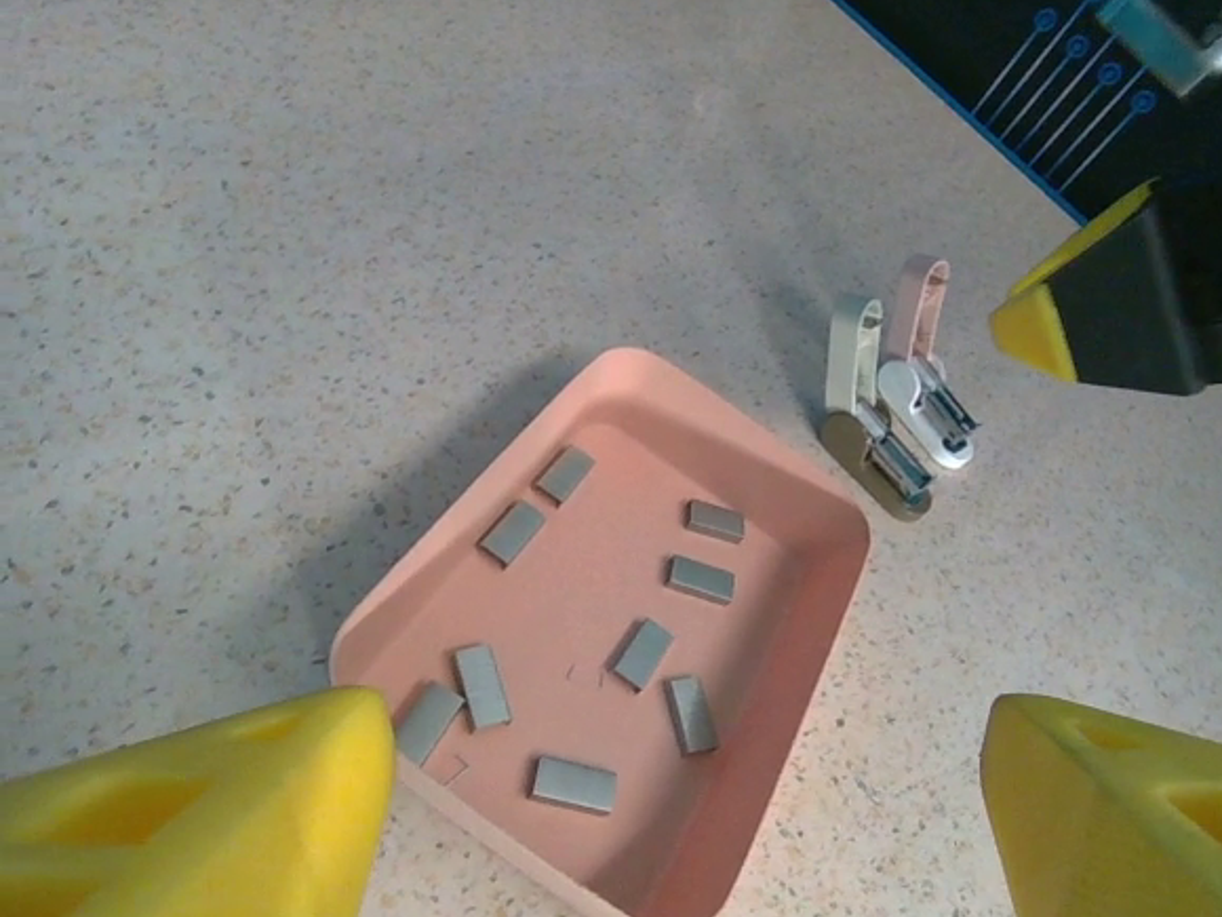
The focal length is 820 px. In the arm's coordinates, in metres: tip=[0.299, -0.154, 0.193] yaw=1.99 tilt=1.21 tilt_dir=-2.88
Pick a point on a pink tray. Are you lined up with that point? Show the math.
Pink tray: pixel (658, 863)
Going straight down, the gripper lands: below the picture
Offset right in the picture: about 0.068 m
Offset up in the picture: about 0.031 m
Picture right, in the arm's axes = (cos(yaw), sin(yaw)) = (cos(1.99), sin(1.99)) = (-0.407, 0.913)
Picture up, in the arm's axes = (-sin(yaw), cos(yaw)) = (-0.913, -0.407)
Move = offset right * picture right + offset up * picture up = 0.068 * (-0.407, 0.913) + 0.031 * (-0.913, -0.407) = (-0.056, 0.049) m
Goal = tip + move = (0.299, -0.154) + (-0.056, 0.049) = (0.243, -0.105) m
Length of the move = sqrt((-0.056)^2 + 0.049^2) = 0.074 m
Lined up (within 0.02 m)? 0.074 >= 0.02, so no
